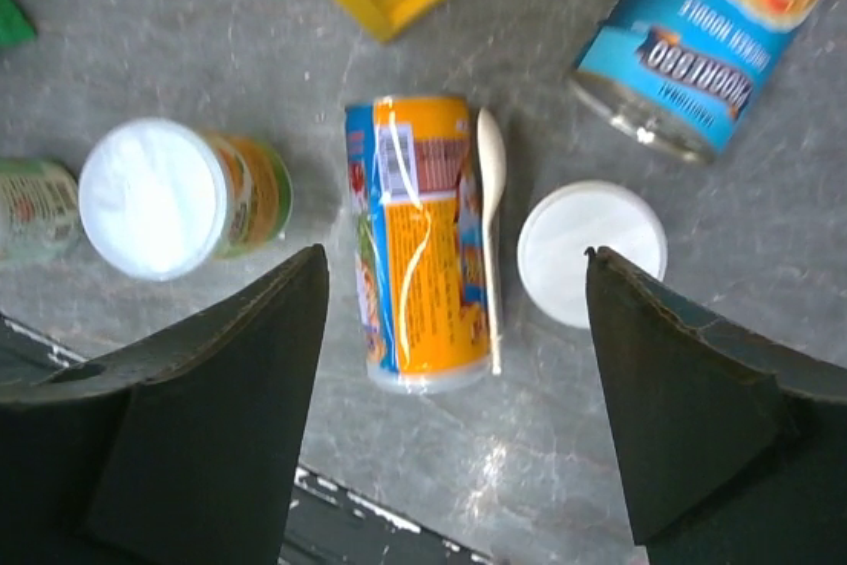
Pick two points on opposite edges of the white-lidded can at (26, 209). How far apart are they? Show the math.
True size ≈ 5.9 cm
Opposite edges: (26, 160), (26, 262)
Apparent size = 262 − 160 = 102 px
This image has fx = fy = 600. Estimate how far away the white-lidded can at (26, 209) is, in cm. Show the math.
Distance = focal length × true size / apparent size = 600 × 5.9 / 102 = 34.7 cm
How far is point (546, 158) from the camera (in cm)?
34.2
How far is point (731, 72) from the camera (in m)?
0.255
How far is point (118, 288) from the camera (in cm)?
37.2
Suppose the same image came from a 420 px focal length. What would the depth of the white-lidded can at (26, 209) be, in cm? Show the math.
Distance = focal length × true size / apparent size = 420 × 5.9 / 102 = 24.3 cm
